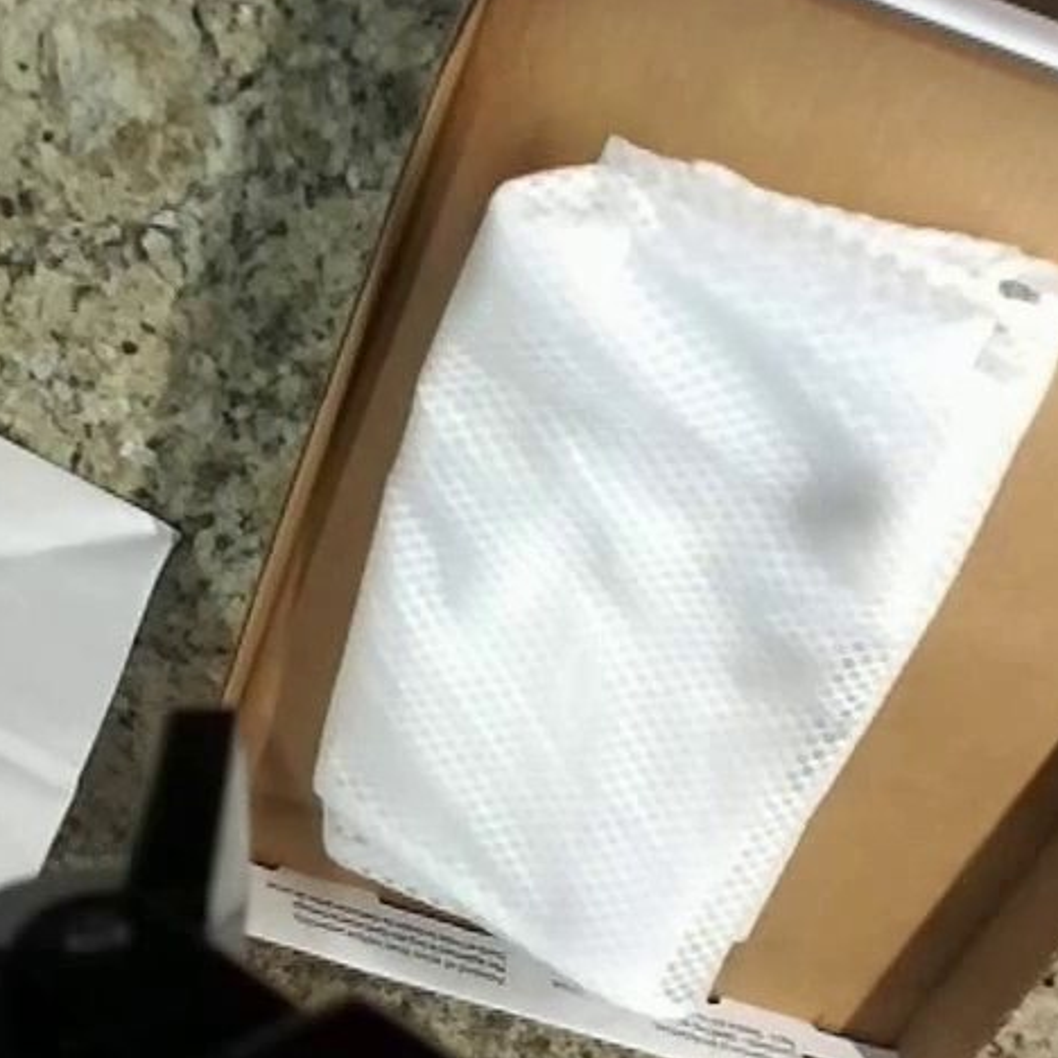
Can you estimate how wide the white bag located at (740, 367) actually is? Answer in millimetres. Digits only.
179
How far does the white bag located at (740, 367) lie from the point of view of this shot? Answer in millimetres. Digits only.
476
